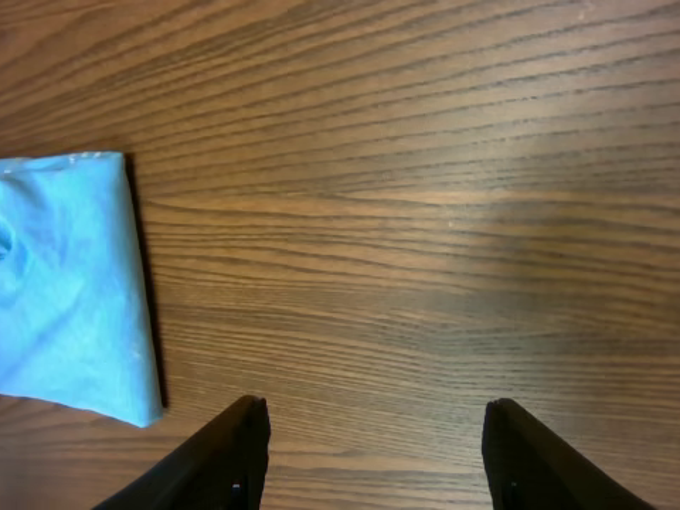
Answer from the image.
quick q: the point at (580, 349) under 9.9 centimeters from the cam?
nope
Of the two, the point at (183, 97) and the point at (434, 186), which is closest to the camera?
the point at (434, 186)
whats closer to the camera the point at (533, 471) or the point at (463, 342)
the point at (533, 471)
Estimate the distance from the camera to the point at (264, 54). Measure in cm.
about 26.1 centimeters
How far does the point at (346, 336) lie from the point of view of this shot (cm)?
about 27.7 centimeters
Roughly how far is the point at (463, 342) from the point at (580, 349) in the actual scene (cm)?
about 5.9 centimeters
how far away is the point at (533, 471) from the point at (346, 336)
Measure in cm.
about 21.3 centimeters
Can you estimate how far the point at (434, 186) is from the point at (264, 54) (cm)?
about 12.2 centimeters
